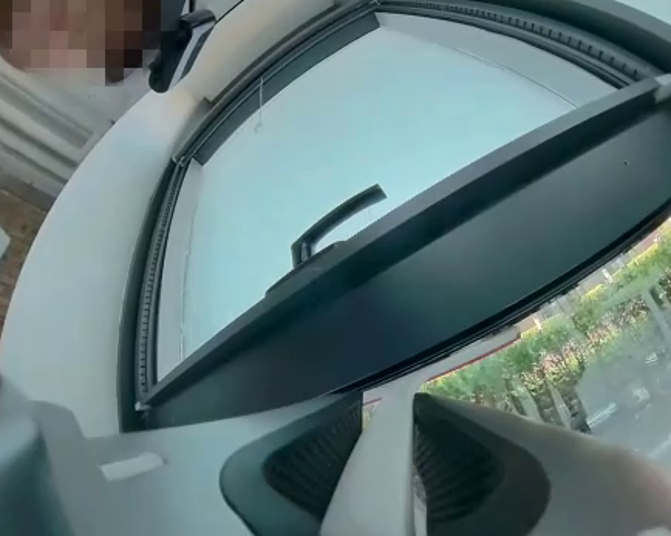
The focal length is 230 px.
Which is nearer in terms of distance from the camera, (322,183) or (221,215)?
(322,183)

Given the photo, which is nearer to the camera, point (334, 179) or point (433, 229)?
point (433, 229)

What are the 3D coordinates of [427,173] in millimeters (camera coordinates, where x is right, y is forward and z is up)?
(95, 229, 104)

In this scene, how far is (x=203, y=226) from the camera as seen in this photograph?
0.576 meters

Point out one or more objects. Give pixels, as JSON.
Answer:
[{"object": "glass", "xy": [628, 343]}, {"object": "window handle", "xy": [334, 221]}]

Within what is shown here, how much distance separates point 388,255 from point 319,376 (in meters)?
0.105

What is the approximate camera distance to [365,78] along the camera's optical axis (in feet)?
1.285

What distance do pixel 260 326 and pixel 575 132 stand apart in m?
0.297

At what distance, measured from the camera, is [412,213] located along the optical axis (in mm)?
145

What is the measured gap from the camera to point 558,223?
0.334 ft

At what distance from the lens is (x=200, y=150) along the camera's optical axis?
29.57 inches

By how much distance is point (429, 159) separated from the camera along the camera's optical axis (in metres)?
0.236

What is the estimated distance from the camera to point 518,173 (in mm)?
120

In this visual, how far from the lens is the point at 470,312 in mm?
122

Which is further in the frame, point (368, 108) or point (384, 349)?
point (368, 108)

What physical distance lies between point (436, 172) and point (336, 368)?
0.215 metres

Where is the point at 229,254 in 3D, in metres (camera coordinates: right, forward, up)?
(-0.195, 0.428, 0.026)

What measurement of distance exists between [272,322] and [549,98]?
1.286 ft
